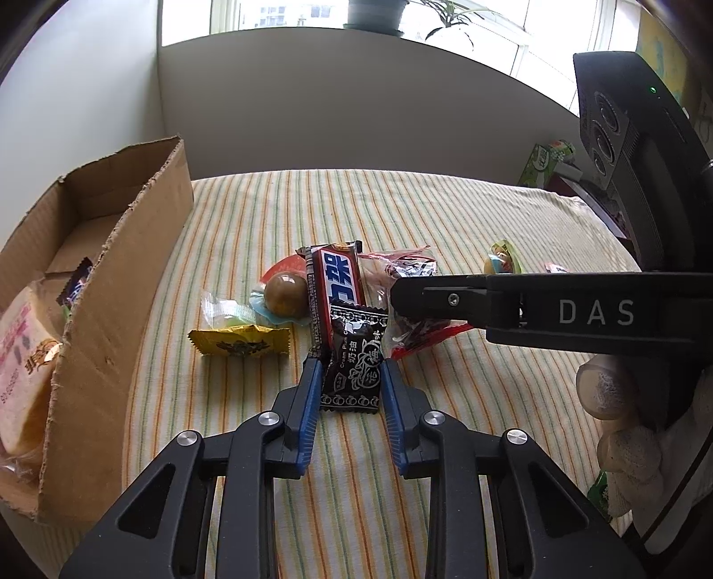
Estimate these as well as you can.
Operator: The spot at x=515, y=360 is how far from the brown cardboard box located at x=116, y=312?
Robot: 22.2 cm
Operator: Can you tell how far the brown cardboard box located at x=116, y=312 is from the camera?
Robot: I'd estimate 9.4 cm.
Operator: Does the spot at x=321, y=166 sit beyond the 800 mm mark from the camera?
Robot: no
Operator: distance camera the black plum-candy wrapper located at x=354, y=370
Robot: Estimated at 11.7 cm.
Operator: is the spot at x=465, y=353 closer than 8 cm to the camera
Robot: no
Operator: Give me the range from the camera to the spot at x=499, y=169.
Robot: 74.9 cm from the camera.
